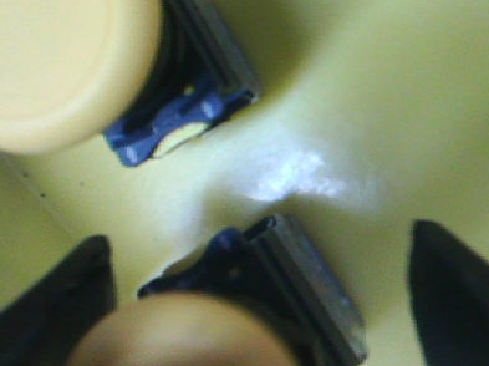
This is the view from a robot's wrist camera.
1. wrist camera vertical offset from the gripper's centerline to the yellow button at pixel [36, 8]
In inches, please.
2.1 in up
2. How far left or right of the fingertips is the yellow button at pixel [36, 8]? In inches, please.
1.3 in to the left
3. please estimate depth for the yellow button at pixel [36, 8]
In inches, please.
3.4 in
